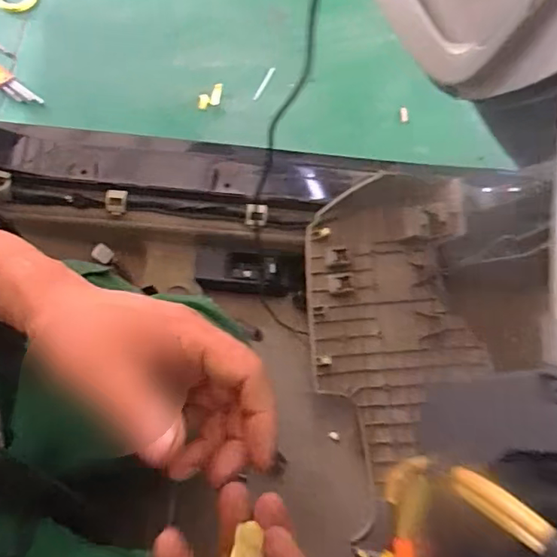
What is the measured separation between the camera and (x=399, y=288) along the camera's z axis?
82.0cm

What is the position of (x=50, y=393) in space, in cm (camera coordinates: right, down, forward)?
(-24.0, 11.7, 55.1)

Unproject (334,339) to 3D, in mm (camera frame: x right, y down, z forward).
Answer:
(74, 81, 806)

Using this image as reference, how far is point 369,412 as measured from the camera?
0.807m

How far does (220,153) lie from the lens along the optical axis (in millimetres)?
859

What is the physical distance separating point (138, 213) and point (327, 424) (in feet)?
1.359

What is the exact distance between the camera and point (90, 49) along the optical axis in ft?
3.868

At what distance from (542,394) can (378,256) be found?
558 millimetres

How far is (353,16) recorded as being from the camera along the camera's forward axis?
1294mm

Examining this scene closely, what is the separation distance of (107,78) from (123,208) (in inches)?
21.60

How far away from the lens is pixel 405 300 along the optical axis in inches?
32.32

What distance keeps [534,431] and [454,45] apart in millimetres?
663

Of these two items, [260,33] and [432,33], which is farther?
[260,33]

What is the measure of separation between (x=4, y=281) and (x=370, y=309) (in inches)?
23.65

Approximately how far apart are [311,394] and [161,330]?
0.571 m

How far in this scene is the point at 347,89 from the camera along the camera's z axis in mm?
1264

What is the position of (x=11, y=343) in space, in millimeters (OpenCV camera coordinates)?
(-203, 48, 392)

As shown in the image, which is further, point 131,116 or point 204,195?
point 131,116

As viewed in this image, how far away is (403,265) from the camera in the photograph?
2.680 ft

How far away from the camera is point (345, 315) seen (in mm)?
814
